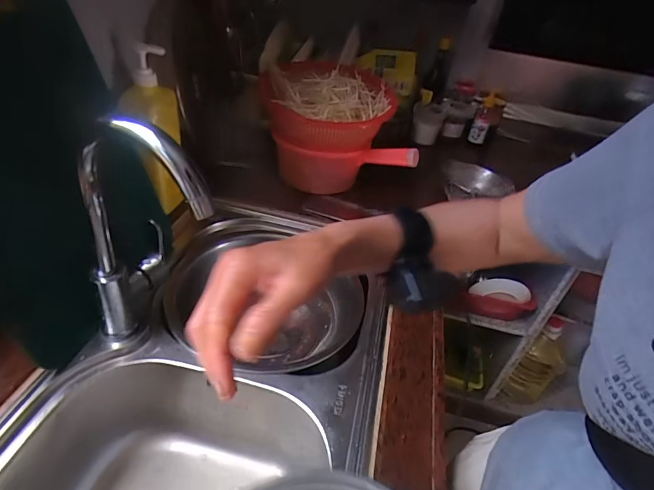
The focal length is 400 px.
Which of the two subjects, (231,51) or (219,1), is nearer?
(219,1)

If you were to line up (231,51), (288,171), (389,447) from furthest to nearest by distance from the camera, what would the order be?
(231,51)
(288,171)
(389,447)

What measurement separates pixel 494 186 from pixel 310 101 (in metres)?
0.480

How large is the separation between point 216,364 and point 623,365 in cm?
22.4

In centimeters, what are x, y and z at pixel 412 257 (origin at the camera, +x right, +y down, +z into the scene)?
(7.5, 1.1, 34.4)

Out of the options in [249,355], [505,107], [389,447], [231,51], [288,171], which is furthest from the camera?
[505,107]

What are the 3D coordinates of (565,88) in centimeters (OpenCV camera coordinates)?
(81.7, -53.6, 135.3)

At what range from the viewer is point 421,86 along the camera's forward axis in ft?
4.192

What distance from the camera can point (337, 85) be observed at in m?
0.807

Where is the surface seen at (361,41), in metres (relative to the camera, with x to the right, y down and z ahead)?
(0.101, -0.600, 1.164)

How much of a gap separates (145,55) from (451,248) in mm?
553

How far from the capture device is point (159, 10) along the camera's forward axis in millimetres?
869

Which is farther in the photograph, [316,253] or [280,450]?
[280,450]

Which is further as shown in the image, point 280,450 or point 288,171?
point 288,171

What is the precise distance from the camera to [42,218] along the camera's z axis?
48.9 cm

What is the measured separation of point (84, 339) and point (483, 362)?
3.999ft

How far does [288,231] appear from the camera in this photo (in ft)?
2.666

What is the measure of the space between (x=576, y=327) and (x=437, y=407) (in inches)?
48.79

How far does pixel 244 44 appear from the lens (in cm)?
110.7

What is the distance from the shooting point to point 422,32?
116.4 cm

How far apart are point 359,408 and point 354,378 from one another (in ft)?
0.161

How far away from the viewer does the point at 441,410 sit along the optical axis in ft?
1.632

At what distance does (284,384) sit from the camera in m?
0.527
